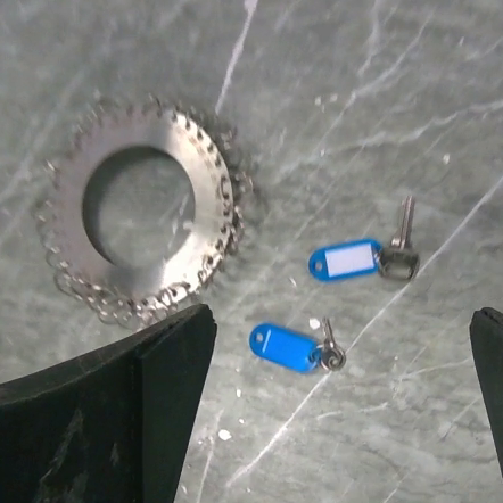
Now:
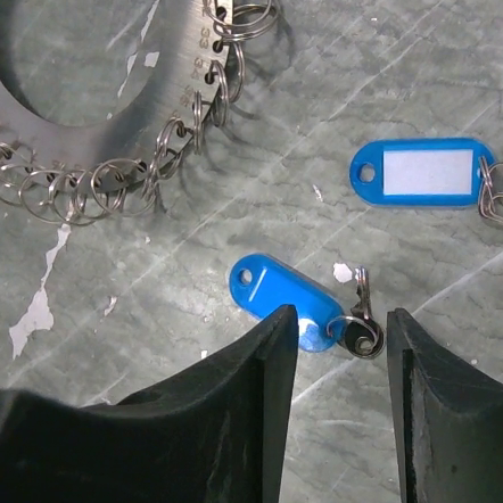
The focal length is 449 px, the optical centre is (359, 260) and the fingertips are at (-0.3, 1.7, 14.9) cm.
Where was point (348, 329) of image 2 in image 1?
[323, 354]
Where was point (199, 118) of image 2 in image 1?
[221, 252]
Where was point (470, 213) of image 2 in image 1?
[376, 276]
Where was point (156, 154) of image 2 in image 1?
[197, 276]
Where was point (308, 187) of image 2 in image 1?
[287, 279]
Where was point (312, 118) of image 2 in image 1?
[283, 242]
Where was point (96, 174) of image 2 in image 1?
[159, 295]
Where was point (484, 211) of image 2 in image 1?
[381, 274]
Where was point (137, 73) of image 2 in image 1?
[179, 234]
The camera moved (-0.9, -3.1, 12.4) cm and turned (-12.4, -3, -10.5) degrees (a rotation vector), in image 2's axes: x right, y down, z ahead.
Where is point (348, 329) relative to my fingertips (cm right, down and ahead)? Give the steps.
Same point in image 1: (323, 354)
Lens distortion: small
With the camera's turn undone = (323, 354) rotated by (12.4, 3, 10.5) degrees = (340, 250)
Parallax in y = 250 - 329 = -79 px
Pixels from centre = 250 - 260 = -10 px
Depth = (focal length × move down - pixels from centre × move ahead) / parallax = (449 × (-3.1) - (-10) × 12.4) / (-79) = (-1391.9 - (-124)) / (-79) = -1267.9 / (-79) = 16.0 cm
Right of the camera = (x - centre x) × depth / focal length = (348 - 359) × 16.0 / 449 = -0.4 cm
Down from the camera = (y - centre y) × depth / focal length = (329 - 260) × 16.0 / 449 = 2.5 cm
Offset = (right, down, depth) - fingertips = (-0.4, 2.5, 16.0) - (-0.3, 1.7, 14.9) = (-0.1, 0.8, 1.1) cm
Would closing now pinch that exact spot? maybe
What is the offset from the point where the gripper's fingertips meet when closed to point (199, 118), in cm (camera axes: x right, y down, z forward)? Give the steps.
Same point in image 1: (221, 252)
Lens distortion: small
With the camera's turn undone = (221, 252) rotated by (12.4, 3, 10.5) degrees = (255, 130)
Parallax in x = 255 - 199 = 56 px
Pixels from centre = 255 - 359 = -104 px
Depth = (focal length × move right - pixels from centre × move ahead) / parallax = (449 × (-0.9) - (-104) × 12.4) / 56 = (-404.1 - (-1289.6)) / 56 = 885.5 / 56 = 15.8 cm
Right of the camera = (x - centre x) × depth / focal length = (199 - 359) × 15.8 / 449 = -5.6 cm
Down from the camera = (y - centre y) × depth / focal length = (118 - 260) × 15.8 / 449 = -5.0 cm
Offset = (right, down, depth) - fingertips = (-5.6, -5.0, 15.8) - (-0.3, 1.7, 14.9) = (-5.3, -6.7, 0.9) cm
Would closing now pinch that exact spot? no
